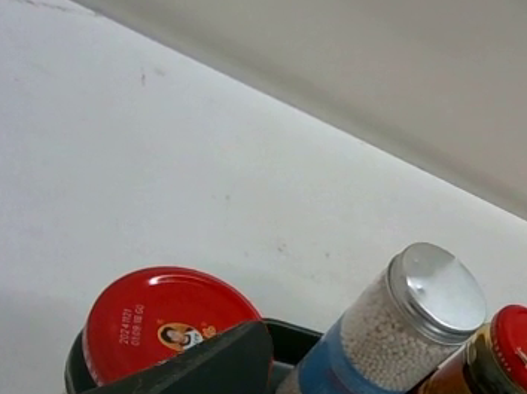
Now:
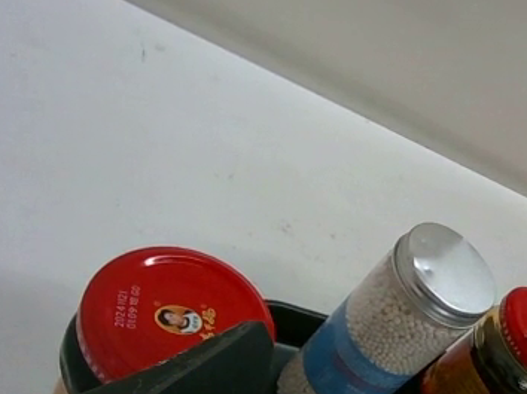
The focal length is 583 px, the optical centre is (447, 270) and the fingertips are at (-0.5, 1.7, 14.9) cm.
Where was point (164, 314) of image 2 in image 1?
[166, 331]
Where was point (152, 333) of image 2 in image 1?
[155, 350]
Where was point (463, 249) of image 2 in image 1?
[455, 268]
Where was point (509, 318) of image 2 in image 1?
[500, 335]
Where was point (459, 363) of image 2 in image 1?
[451, 379]
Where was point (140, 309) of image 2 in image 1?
[144, 327]
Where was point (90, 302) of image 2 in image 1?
[95, 320]
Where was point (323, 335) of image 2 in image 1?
[318, 352]
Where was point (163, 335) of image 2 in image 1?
[165, 351]
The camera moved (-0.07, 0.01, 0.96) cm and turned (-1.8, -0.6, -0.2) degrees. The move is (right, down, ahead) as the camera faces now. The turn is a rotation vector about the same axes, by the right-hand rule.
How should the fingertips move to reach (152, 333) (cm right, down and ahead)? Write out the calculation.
Same point in image 1: (155, 350)
Lens distortion: small, but there's too little parallax to triangulate reliably
Estimated depth ≈ 19.3 cm
Right of the camera = (x − centre x) × depth / focal length = (152 − 447) × 19.3 / 583 = -9.8 cm
Down from the camera = (y − centre y) × depth / focal length = (333 − 270) × 19.3 / 583 = 2.1 cm
Offset = (right, down, depth) − fingertips = (-9.8, 2.1, 19.3) − (-0.5, 1.7, 14.9) = (-9.3, 0.4, 4.4) cm
If I closed now, would that point be between the fingertips? no
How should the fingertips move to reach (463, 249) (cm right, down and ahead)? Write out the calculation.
Same point in image 1: (455, 268)
Lens distortion: small
With the camera's turn undone = (455, 268) rotated by (1.8, 0.6, 0.2) degrees = (461, 250)
Parallax in x = 461 − 463 = -2 px, too small to triangulate
Estimated depth ≈ 31.2 cm
Right of the camera = (x − centre x) × depth / focal length = (463 − 447) × 31.2 / 583 = 0.9 cm
Down from the camera = (y − centre y) × depth / focal length = (249 − 270) × 31.2 / 583 = -1.1 cm
Offset = (right, down, depth) − fingertips = (0.9, -1.1, 31.2) − (-0.5, 1.7, 14.9) = (1.4, -2.8, 16.3) cm
If I closed now, would that point be between the fingertips? no
